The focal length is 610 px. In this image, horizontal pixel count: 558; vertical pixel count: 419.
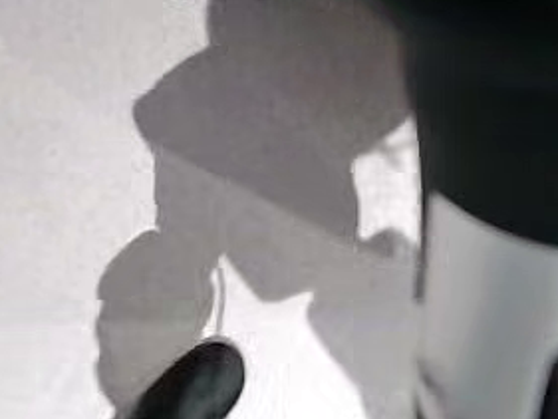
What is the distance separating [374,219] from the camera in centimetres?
66.2

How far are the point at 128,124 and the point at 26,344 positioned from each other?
246mm

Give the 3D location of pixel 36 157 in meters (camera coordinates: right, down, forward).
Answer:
(-0.254, -0.055, 0.615)

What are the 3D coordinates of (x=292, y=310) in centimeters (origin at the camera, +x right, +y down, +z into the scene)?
(1.3, 10.1, 62.5)

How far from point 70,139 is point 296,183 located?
24.6 centimetres

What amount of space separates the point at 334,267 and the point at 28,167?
0.34 m

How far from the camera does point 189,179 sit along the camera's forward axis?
25.14 inches

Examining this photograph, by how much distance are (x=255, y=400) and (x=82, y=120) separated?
0.34m

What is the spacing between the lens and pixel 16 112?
2.041 feet

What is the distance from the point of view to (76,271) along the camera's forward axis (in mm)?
597

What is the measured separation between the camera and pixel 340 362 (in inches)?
24.43

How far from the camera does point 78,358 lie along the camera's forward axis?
1.895ft

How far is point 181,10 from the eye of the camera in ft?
2.24

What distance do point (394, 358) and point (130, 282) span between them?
275 millimetres

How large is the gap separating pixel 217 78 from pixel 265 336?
28.5 centimetres

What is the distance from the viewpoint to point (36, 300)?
0.58 meters

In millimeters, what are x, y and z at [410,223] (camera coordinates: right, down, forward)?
(137, 13, 666)

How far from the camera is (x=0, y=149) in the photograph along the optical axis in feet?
2.00
